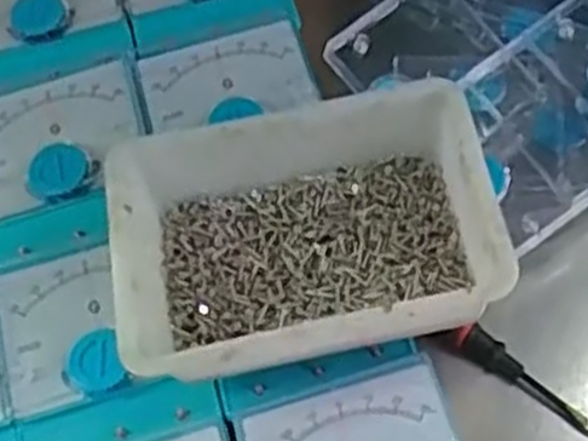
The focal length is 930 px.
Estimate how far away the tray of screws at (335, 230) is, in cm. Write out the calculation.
Opposite edges: (112, 282), (498, 203)
Real span: about 19.0 cm
Span in the image = sqrt((498 - 112)^2 + (282 - 203)^2) = 394 px
Distance from the camera = focal length * real span / span in the image = 930 * 19.0 / 394 = 44.8 cm
